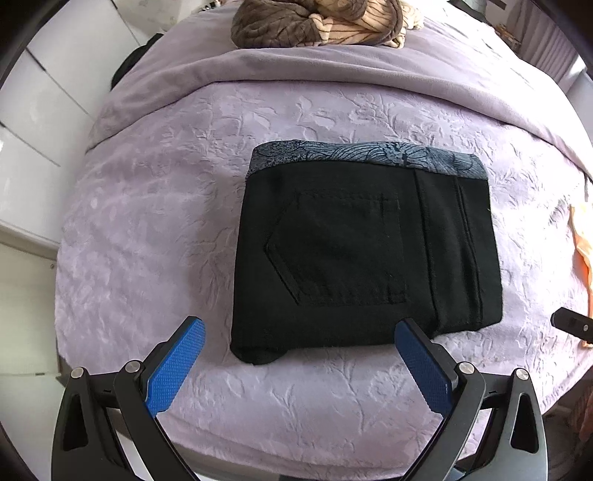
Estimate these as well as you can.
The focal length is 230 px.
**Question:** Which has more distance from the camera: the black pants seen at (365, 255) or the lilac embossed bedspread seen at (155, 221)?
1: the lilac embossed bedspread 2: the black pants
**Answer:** 1

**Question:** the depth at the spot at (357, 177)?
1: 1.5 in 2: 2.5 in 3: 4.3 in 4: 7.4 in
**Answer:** 4

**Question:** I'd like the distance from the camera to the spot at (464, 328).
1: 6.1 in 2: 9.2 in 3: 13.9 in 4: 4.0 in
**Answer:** 1

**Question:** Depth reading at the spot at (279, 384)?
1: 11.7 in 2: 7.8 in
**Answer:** 2

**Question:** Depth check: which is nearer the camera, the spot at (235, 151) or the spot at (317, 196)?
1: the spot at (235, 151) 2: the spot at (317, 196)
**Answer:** 2

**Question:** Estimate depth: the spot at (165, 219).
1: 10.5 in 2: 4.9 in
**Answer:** 1

